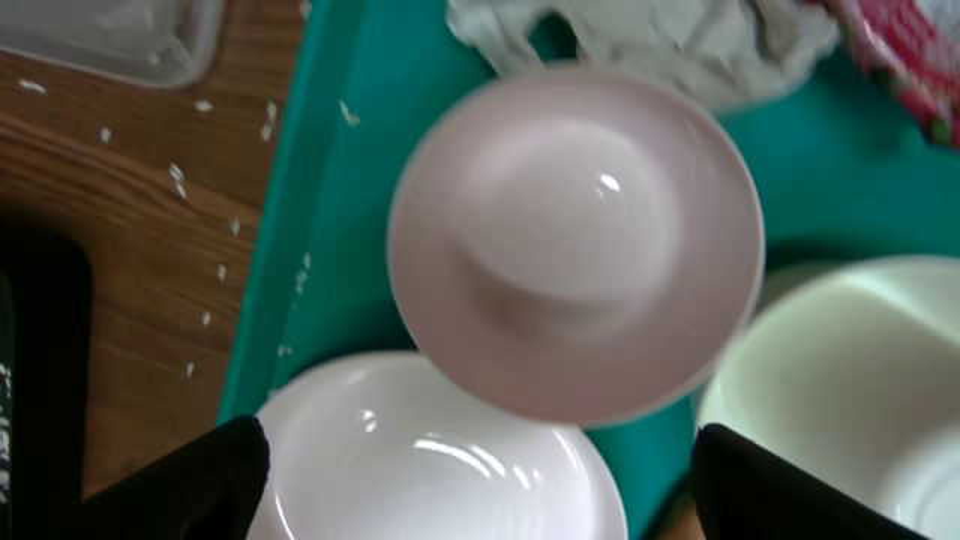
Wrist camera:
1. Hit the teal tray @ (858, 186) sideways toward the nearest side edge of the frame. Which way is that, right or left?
right
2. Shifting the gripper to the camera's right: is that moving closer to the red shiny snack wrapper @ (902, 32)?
yes
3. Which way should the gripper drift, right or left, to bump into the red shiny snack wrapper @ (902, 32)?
right
